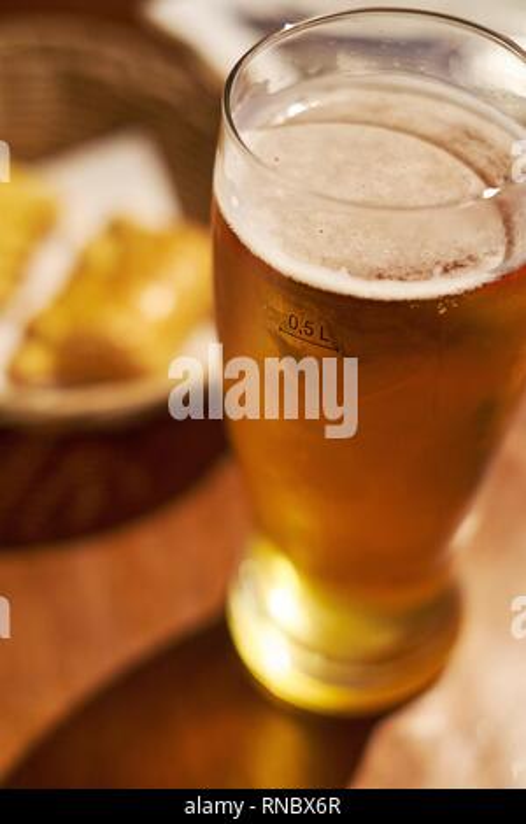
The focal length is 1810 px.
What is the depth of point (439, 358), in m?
0.450
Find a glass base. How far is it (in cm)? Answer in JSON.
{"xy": [334, 640], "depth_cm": 53.7}
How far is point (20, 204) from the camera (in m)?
0.669
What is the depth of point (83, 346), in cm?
62.7
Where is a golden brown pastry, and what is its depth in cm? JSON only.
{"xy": [121, 309], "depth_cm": 63.6}
